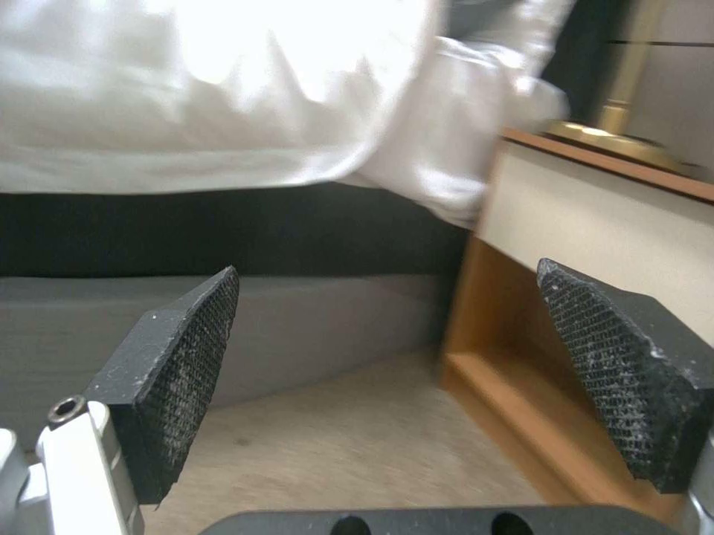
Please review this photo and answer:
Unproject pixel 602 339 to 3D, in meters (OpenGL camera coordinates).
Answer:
(0.062, -0.013, -0.091)

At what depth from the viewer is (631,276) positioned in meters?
0.381

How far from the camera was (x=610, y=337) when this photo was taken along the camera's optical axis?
0.088 metres

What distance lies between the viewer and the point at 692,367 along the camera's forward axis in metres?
0.072

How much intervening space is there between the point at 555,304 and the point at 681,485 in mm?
45

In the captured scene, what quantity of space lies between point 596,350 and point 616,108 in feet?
1.722

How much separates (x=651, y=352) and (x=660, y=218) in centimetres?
38.3

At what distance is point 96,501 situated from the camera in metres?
0.059

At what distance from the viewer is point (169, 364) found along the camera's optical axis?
0.083 metres

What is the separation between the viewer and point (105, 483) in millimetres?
61

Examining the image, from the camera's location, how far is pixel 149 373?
7.9 cm

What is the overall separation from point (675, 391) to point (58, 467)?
4.62 inches

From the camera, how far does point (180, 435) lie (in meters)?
0.087

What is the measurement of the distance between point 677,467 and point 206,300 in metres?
0.115

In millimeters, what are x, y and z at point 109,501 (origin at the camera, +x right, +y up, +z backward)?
(-41, -29, -59)

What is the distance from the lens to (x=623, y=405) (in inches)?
3.34

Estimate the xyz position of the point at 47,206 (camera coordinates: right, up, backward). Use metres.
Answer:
(-0.327, 0.052, -0.376)
